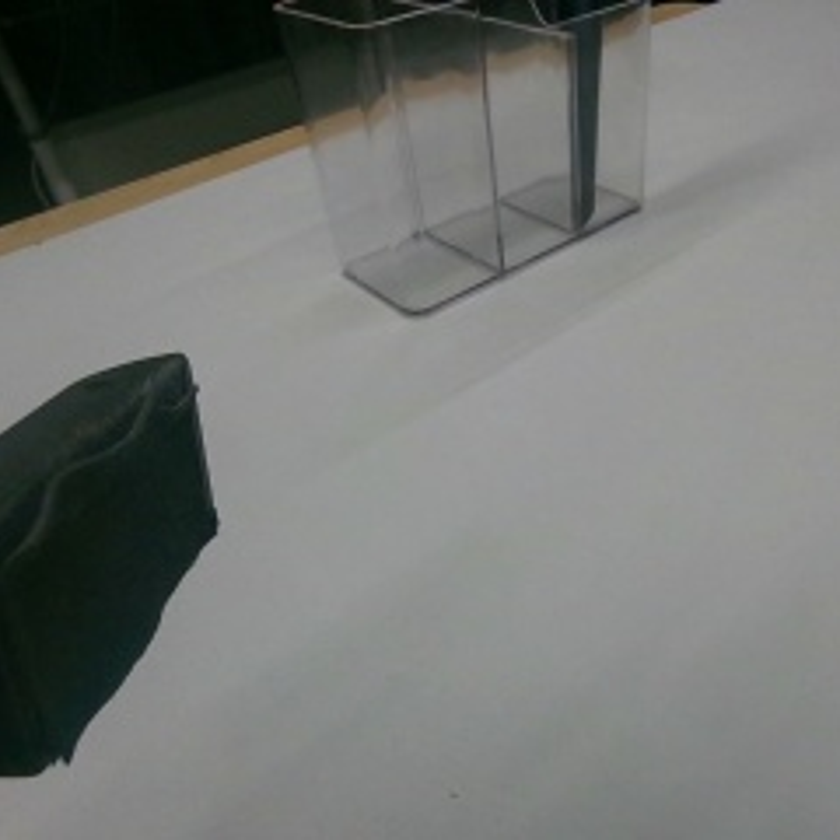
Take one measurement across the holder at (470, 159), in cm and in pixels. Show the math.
Actual size ≈ 13.8 cm
Edges: (313, 157), (645, 157)
Apparent size = 645 - 313 = 332 px
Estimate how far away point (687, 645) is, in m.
0.17
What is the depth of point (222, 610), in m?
0.19
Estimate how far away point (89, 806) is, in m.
0.15
